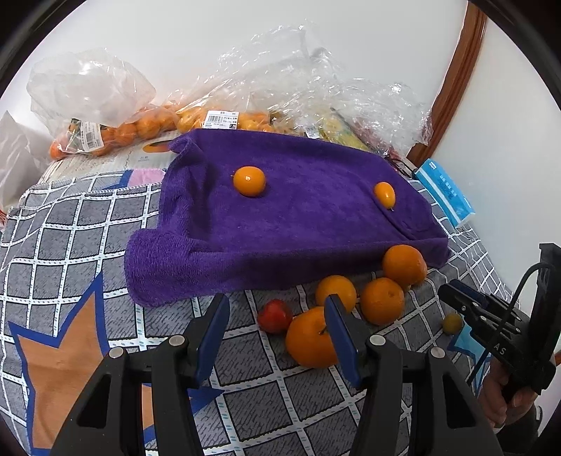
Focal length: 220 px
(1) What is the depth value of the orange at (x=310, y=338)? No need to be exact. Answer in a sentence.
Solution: The orange at (x=310, y=338) sits about 12 cm away.
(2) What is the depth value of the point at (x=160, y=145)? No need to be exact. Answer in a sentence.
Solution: The point at (x=160, y=145) sits about 26 cm away.
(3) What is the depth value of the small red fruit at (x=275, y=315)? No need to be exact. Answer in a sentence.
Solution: The small red fruit at (x=275, y=315) sits about 13 cm away.
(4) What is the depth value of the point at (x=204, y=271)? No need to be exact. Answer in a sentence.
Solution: The point at (x=204, y=271) sits about 13 cm away.
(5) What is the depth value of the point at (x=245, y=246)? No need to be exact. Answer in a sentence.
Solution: The point at (x=245, y=246) sits about 18 cm away.
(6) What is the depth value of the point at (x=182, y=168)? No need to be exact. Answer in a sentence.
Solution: The point at (x=182, y=168) sits about 18 cm away.
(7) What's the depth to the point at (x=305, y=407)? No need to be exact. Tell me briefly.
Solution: Roughly 11 cm from the viewpoint.
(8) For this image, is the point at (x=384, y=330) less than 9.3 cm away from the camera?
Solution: nope
